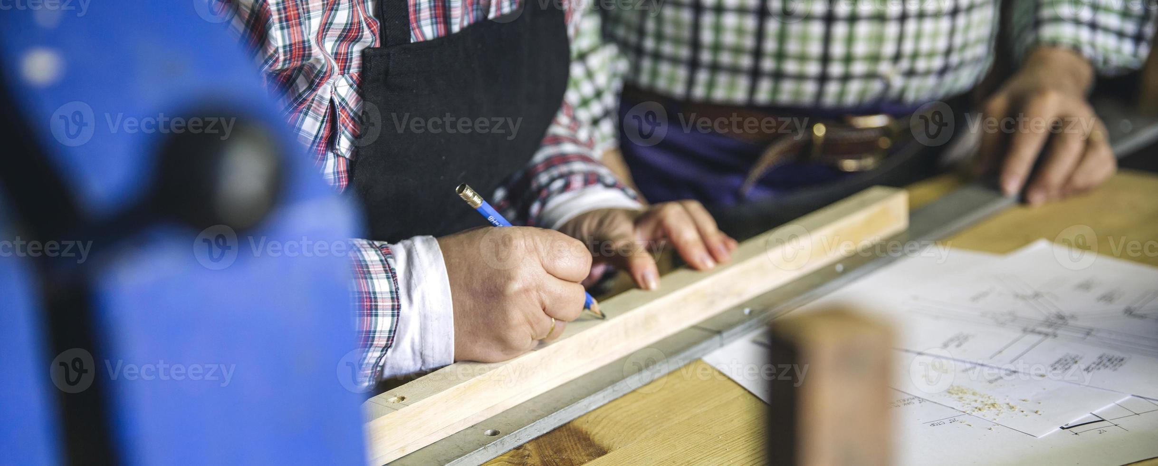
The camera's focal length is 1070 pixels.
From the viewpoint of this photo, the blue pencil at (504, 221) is 677 mm away.
